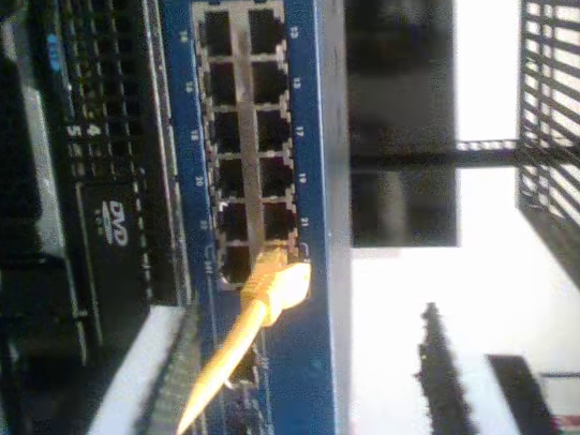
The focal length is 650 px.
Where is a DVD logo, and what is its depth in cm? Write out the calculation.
Location: (112, 209)
Edges: (111, 200), (117, 245)
Size in the image = √((117 − 111)² + (245 − 200)²) = 45 px
True size ≈ 1.3 cm
Distance = focal length × true size ÷ size in the image = 650 × 1.3 ÷ 45 = 18.8 cm
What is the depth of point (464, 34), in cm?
259.9
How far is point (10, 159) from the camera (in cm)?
18.1
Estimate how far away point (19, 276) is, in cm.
19.3
